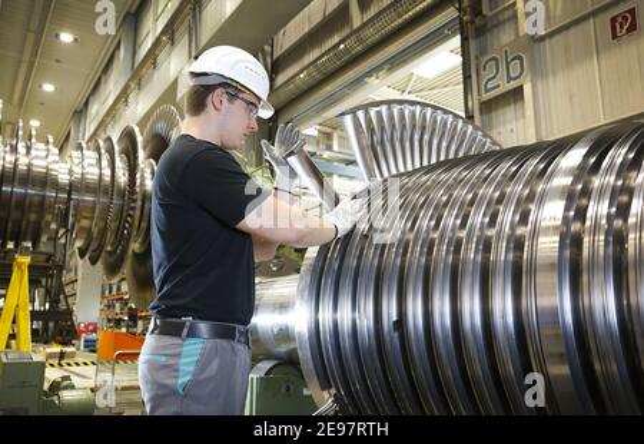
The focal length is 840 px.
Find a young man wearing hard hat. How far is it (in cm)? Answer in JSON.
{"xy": [216, 241], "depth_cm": 240.2}
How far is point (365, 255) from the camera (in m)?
2.884
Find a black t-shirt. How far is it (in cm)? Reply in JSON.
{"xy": [202, 234], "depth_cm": 239.1}
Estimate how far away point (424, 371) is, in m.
2.587
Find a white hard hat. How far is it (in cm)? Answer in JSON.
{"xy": [233, 72], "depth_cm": 254.9}
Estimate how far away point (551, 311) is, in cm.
220.7
